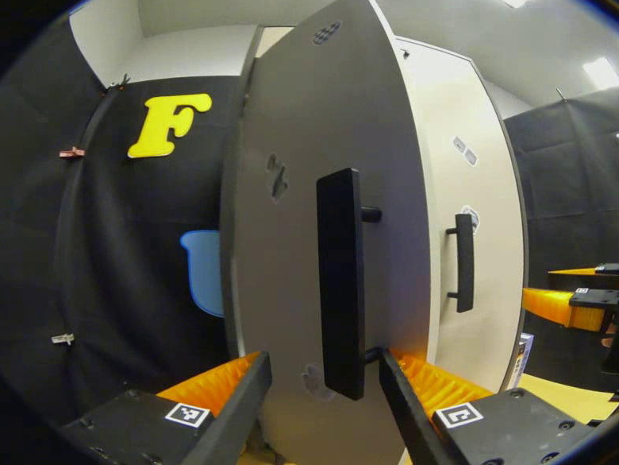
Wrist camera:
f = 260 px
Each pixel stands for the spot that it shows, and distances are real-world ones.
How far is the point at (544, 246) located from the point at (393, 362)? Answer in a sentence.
The distance is about 130.3 cm.
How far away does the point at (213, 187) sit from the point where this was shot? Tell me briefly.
80.1 cm.
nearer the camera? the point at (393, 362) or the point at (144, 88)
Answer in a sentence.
The point at (393, 362) sits closer.
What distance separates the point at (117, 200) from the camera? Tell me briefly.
About 66.3 cm from the camera.
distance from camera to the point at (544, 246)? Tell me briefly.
Around 84.1 cm.
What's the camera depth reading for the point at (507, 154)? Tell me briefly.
35.7 cm or so.
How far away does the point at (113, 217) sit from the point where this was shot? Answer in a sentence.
I'd estimate 65.2 cm.
